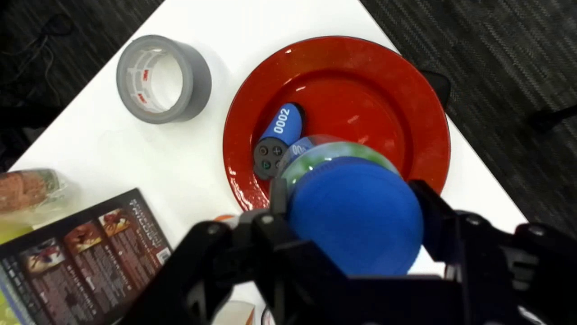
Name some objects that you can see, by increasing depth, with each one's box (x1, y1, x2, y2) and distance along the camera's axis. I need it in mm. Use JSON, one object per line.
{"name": "blue black remote", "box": [253, 103, 304, 180], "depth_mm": 369}
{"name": "red plate", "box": [223, 37, 450, 210], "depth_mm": 376}
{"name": "gray tape roll", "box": [116, 35, 212, 124], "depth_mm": 432}
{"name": "clear plastic food package", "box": [0, 169, 71, 225], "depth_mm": 445}

